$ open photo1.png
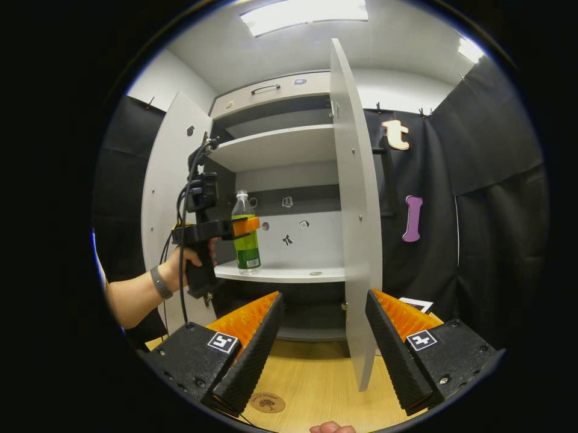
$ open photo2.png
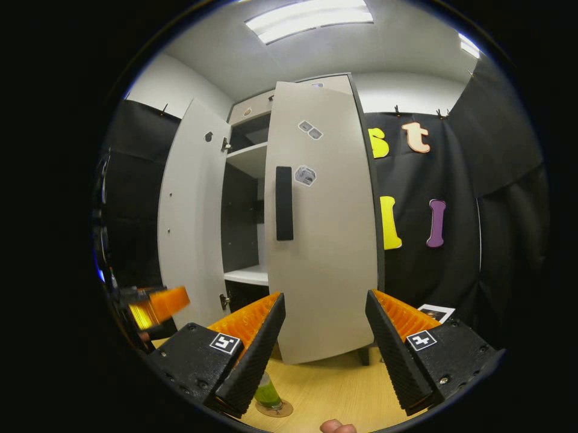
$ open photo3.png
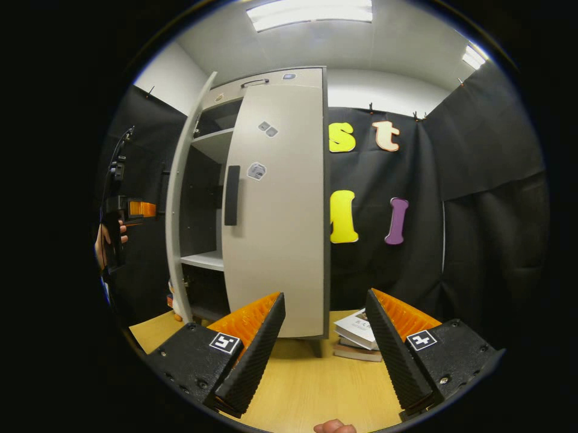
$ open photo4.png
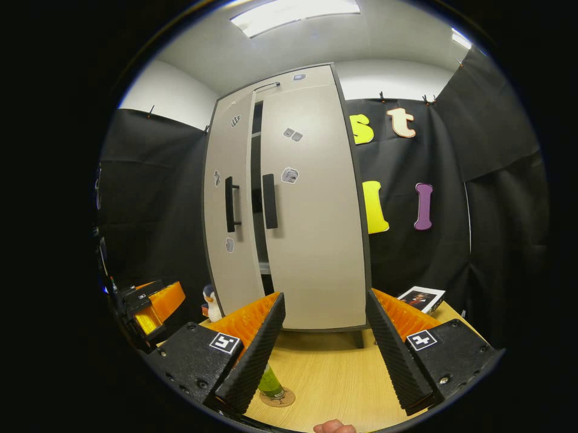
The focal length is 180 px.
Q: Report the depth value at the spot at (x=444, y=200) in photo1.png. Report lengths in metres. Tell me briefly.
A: Roughly 0.739 m from the viewpoint.
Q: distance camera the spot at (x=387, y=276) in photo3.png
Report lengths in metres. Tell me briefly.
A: It's roughly 0.821 m from the lens.
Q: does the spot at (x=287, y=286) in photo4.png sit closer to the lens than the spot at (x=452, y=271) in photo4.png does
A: Yes.
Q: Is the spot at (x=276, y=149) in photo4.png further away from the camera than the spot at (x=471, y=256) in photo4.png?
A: No.
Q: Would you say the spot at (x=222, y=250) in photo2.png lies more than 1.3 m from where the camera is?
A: No.
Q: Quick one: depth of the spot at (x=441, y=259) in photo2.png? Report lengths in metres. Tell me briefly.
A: The spot at (x=441, y=259) in photo2.png sits about 0.652 m away.
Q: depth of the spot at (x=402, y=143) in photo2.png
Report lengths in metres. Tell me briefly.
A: The depth is 0.783 m.
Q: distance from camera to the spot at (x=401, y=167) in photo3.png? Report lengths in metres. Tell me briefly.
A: I'd say 0.834 m.
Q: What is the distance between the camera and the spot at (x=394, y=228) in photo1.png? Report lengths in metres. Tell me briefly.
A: Estimated at 0.819 m.
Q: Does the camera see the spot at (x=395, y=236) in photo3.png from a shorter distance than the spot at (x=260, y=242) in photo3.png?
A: No.
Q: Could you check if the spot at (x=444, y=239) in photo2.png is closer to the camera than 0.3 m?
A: No.
